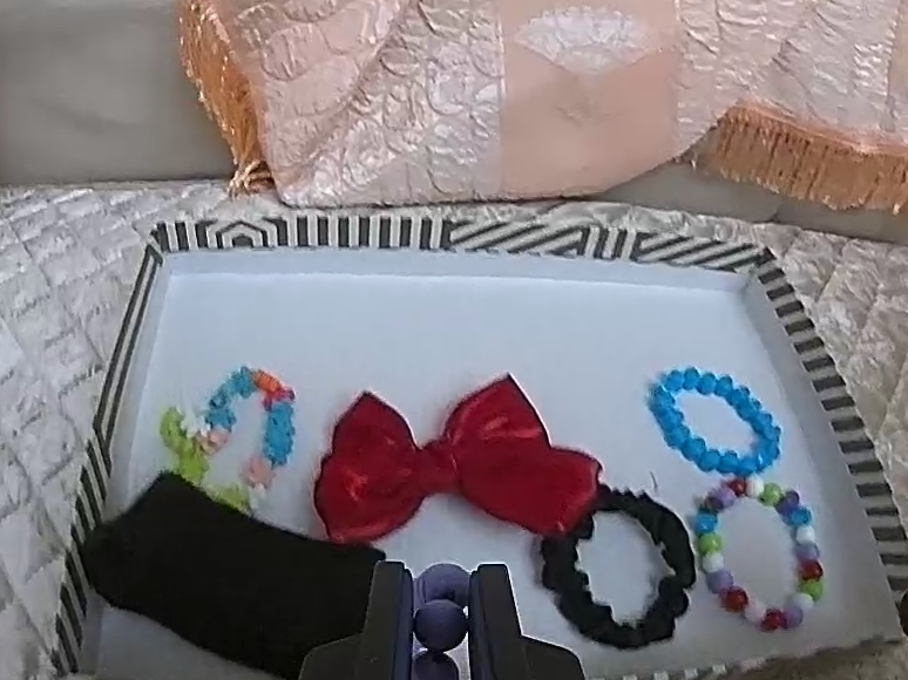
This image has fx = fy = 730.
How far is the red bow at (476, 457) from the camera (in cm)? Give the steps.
Actual span ~ 10.3 cm
Opposite edges: (321, 463), (585, 454)
Apparent span = sqrt((585 - 321)**2 + (463 - 454)**2) = 264 px
Distance from the camera = focal length * actual span / apparent span = 730 * 10.3 / 264 = 28.5 cm
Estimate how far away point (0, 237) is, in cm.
38.9
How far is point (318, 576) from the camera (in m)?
0.244
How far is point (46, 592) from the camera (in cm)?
25.5
